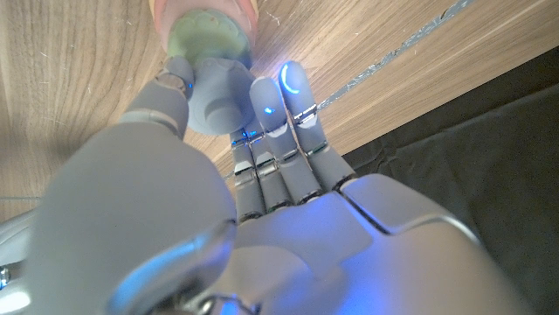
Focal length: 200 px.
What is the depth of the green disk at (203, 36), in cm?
13.8
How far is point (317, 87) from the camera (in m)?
0.309
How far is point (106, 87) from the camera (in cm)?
23.5
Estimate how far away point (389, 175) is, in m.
0.496
